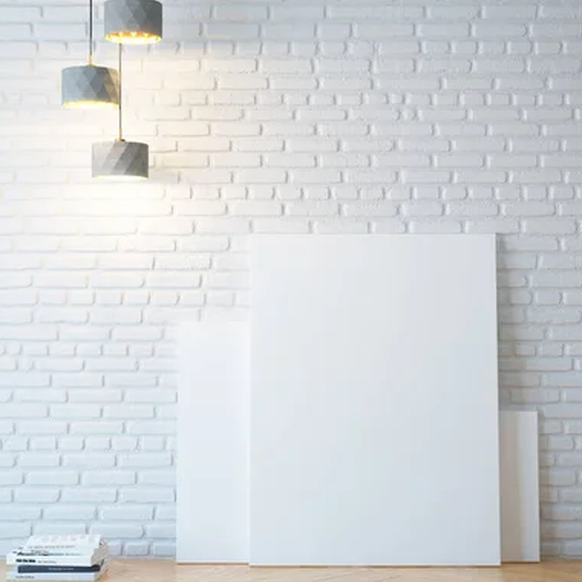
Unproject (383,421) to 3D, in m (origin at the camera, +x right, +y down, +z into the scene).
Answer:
(0.34, 0.48, 4.33)

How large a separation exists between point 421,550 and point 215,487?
80cm

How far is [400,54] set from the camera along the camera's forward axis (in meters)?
4.53

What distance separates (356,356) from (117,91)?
130 centimetres

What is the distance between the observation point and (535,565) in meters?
4.34

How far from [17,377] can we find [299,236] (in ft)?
3.95

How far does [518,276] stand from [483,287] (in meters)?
0.19

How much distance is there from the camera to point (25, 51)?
15.0 ft

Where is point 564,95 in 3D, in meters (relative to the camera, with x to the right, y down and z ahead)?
(1.05, -0.75, 4.51)

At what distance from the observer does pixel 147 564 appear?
14.4 ft

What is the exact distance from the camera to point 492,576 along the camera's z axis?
13.6 feet

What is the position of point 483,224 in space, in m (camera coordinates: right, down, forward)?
(0.73, -0.25, 4.50)

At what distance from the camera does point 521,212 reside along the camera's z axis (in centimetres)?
449

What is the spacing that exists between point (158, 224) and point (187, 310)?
35cm

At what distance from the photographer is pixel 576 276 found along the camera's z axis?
4.48 metres

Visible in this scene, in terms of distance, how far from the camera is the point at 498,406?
4421 millimetres

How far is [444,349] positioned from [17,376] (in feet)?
5.33

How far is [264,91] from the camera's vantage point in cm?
453
